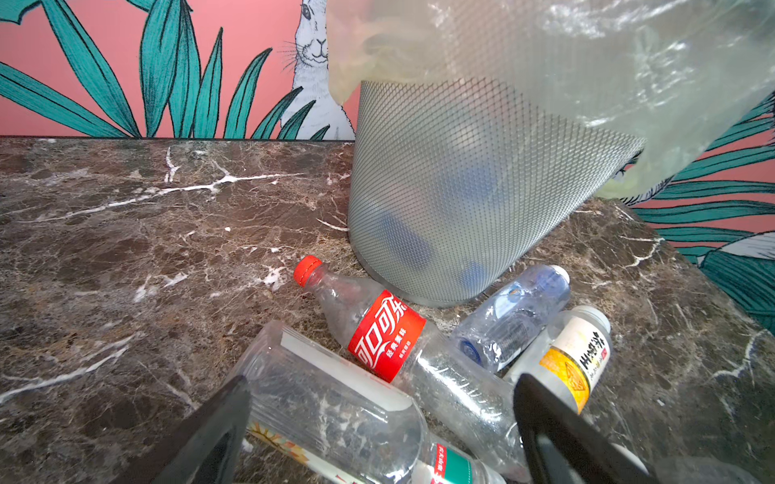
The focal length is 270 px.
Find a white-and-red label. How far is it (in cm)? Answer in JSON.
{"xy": [391, 326], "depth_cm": 22.4}
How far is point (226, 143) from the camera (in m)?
0.412
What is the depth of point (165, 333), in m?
0.240
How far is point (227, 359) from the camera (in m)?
0.239
